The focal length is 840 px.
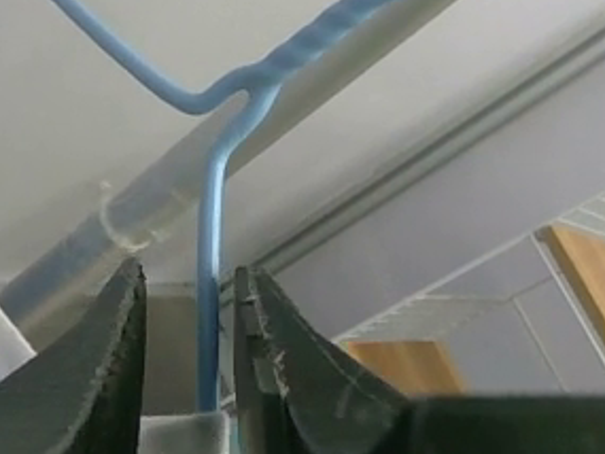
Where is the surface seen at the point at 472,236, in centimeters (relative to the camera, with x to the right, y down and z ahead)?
(17.0, 0.9, 86.8)

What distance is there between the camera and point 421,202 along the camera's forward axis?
35.43 inches

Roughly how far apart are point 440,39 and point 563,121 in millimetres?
198

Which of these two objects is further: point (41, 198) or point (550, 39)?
point (550, 39)

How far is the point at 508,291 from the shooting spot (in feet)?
2.437

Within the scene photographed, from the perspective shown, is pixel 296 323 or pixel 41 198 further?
pixel 41 198

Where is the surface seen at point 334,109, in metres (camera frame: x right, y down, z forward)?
(0.026, -0.102, 0.724)

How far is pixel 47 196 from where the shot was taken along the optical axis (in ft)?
2.083

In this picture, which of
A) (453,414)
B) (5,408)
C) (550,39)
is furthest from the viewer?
(550,39)

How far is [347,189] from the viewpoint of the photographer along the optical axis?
0.912m

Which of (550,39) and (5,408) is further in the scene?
(550,39)

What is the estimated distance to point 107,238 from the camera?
292 millimetres

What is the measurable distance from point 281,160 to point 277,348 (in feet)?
2.215

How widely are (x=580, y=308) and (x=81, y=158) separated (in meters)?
0.355

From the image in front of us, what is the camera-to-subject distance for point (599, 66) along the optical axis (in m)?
0.810

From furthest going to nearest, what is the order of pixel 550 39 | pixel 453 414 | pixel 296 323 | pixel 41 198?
pixel 550 39 → pixel 41 198 → pixel 296 323 → pixel 453 414

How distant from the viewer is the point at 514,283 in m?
0.742

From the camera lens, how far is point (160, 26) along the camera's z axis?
1.663ft

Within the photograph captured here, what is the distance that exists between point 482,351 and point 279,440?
720 mm

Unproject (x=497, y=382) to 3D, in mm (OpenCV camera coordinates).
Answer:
(171, 137, 768)

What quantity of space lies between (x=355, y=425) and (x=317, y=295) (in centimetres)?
88.5

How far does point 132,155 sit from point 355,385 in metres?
0.564

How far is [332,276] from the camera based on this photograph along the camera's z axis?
3.130ft
